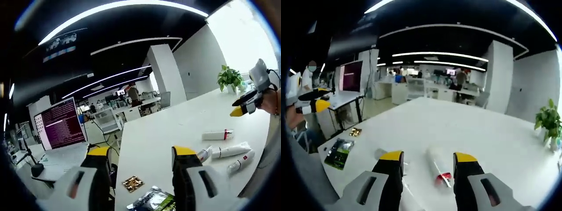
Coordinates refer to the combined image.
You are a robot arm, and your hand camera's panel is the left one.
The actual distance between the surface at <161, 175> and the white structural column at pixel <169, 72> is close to 11 feet.
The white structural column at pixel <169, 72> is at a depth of 10 feet.
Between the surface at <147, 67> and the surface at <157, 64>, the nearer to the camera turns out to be the surface at <157, 64>.
